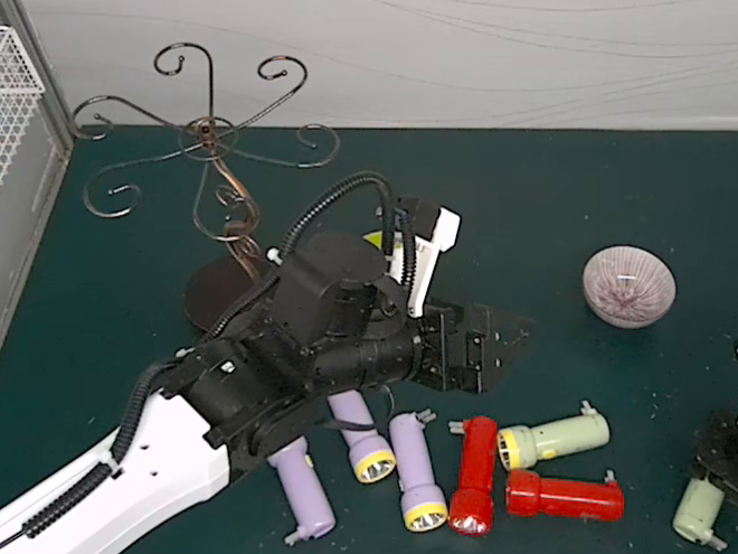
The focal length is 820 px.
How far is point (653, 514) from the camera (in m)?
0.871
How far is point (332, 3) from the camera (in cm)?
109.4
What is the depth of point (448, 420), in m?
0.923
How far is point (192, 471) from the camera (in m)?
0.493
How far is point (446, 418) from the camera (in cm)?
92.3
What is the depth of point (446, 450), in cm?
90.9
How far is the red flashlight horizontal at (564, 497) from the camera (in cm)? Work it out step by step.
Edge pixels: (509, 489), (620, 505)
True size ~ 11.6 cm
Size in the image = sqrt((620 - 509)**2 + (505 - 489)**2) = 112 px
Depth = focal length * true size / size in the image = 820 * 11.6 / 112 = 84.9 cm
